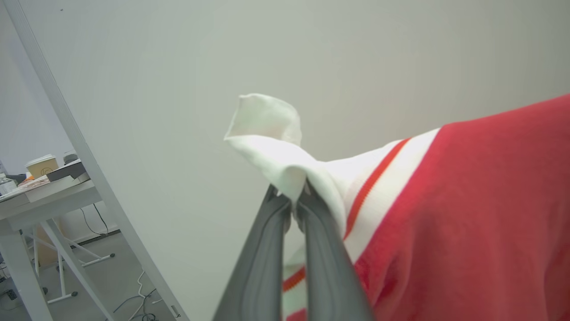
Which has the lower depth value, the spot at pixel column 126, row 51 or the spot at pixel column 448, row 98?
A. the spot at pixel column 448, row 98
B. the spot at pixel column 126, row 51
B.
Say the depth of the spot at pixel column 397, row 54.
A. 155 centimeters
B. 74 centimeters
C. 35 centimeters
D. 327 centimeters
C.
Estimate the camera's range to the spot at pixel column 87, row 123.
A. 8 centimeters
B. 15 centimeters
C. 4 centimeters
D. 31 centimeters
D.
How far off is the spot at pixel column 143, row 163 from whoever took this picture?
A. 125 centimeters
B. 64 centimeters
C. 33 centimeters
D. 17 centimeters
C.
